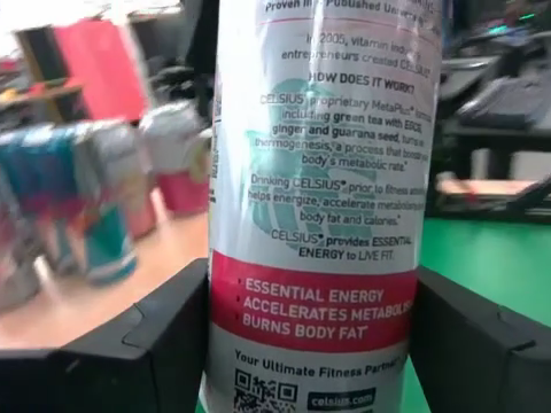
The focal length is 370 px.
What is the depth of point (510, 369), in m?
0.06
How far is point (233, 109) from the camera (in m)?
0.08
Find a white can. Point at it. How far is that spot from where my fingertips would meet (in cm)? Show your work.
Where the fingertips would meet: at (305, 274), depth ≈ 11.0 cm
White can: at (330, 62), depth ≈ 7.2 cm
Ahead = object depth − fingertip depth = 7.2 − 11.0 = -3.8 cm
Right of the fingertips ≈ 0.1 cm
Down from the fingertips ≈ -4.8 cm
Straight-line distance = √(ahead² + right² + down²) = √((-3.8)² + 0.1² + (-4.8)²) = 6.1 cm
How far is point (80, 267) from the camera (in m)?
0.33
